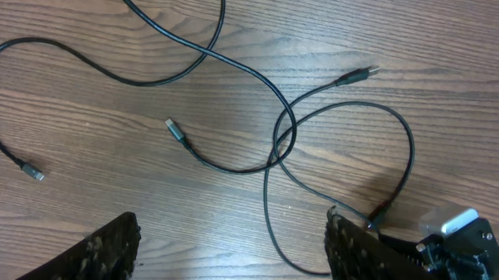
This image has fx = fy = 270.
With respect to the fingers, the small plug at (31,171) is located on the left.
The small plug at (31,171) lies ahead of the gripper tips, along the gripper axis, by 20.9 cm.
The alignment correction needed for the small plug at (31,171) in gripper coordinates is 25.5 cm left and 12.1 cm down.
